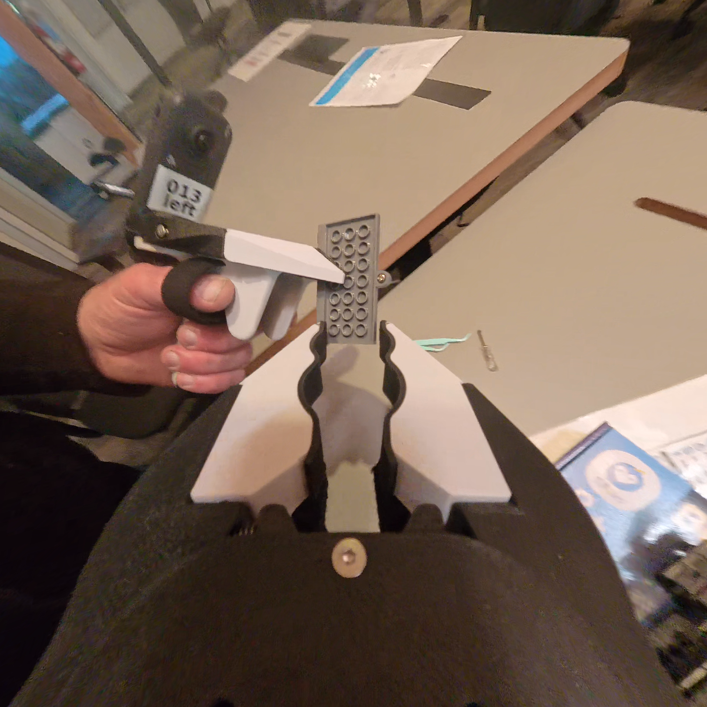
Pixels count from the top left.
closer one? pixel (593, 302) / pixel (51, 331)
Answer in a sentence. Comparing pixel (593, 302) with pixel (51, 331), the nearer to the camera is pixel (51, 331).
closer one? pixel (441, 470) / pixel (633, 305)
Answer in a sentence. Comparing pixel (441, 470) with pixel (633, 305), the nearer to the camera is pixel (441, 470).
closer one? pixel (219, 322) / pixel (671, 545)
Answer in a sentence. Comparing pixel (219, 322) with pixel (671, 545), the nearer to the camera is pixel (219, 322).
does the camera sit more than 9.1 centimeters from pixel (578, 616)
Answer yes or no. no
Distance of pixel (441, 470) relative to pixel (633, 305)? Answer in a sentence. Between pixel (633, 305) and pixel (441, 470), the distance is 42.2 centimeters.
